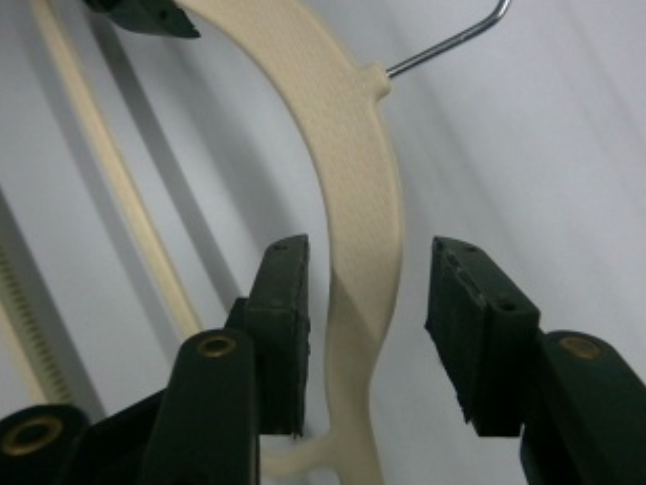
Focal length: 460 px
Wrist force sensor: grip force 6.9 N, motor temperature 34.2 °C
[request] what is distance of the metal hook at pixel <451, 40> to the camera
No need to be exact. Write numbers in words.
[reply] Seven inches.
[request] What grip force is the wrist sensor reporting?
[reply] The reported grip force is 6.9 N.
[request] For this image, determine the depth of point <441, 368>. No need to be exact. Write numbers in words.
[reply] Six inches.
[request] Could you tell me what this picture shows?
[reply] It shows a robot gripper's dark jaws on either side of a beige hanger-like object with a metal rod, lying on a pale surface.
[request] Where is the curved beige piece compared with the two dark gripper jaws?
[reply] The curved beige piece is between the two dark gripper jaws.
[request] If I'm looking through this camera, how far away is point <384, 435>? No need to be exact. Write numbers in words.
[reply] Six inches.
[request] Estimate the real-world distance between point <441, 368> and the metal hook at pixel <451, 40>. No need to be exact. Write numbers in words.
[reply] Five inches.
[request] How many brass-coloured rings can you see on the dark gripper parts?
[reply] There are three brass-coloured rings.
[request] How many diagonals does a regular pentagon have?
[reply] A regular pentagon has five diagonals.
